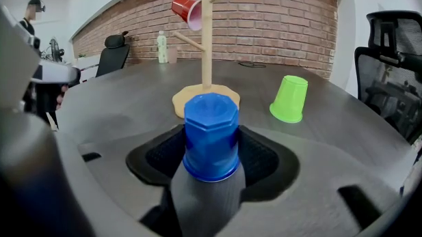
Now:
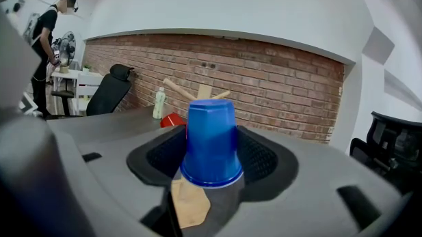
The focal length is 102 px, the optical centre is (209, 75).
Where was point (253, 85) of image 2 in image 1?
[250, 10]
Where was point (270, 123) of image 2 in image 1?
[273, 45]
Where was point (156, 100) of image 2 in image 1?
[159, 44]
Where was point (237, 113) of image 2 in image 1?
[240, 41]
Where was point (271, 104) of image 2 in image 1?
[271, 26]
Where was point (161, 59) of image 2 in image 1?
[152, 12]
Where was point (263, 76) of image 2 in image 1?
[258, 1]
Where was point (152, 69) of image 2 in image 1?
[146, 25]
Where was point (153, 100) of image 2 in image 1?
[155, 54]
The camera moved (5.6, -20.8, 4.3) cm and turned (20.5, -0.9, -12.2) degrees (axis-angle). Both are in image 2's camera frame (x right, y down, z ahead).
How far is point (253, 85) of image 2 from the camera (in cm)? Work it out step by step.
Same point in image 1: (250, 10)
Lens distortion: too large to triangulate
Depth: about 66.9 cm
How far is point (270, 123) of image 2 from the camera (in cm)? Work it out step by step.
Same point in image 1: (273, 45)
Lens distortion: too large to triangulate
Depth: about 60.6 cm
